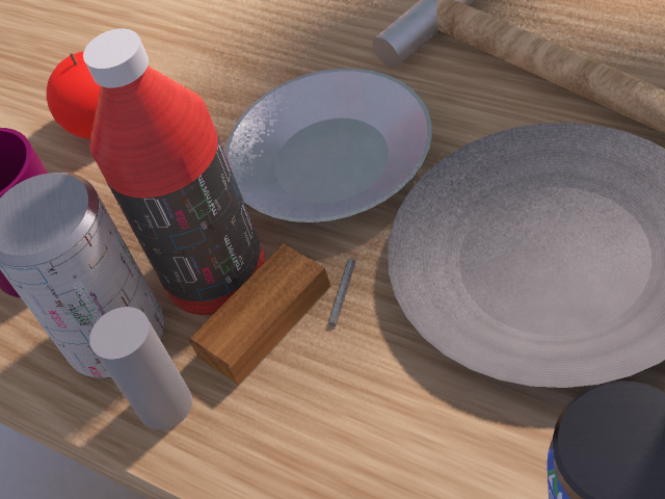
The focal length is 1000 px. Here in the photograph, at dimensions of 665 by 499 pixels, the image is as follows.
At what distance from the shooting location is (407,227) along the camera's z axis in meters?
0.62

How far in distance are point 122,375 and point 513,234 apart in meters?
0.25

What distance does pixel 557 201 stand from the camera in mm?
623

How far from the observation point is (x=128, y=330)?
52.8 cm

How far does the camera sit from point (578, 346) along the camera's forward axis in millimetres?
551

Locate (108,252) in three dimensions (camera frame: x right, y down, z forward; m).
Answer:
(-0.123, 0.001, 0.544)

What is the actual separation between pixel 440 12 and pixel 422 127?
0.11 meters

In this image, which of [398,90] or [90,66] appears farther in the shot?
[398,90]

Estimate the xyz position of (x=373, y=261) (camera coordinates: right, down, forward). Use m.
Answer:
(0.026, 0.007, 0.626)

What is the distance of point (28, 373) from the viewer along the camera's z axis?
622mm

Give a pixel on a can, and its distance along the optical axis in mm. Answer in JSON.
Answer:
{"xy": [67, 262], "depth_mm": 522}

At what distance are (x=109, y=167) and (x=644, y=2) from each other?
1.375 feet

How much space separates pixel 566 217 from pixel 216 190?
21.6 cm

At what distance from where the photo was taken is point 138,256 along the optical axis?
66.6cm

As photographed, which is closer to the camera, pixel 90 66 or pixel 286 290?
pixel 90 66

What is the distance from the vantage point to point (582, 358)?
54.2 cm

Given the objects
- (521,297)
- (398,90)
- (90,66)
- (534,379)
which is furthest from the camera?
(398,90)

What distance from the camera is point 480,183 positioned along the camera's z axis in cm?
63.5

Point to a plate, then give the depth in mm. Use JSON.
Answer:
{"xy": [557, 255], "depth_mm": 597}
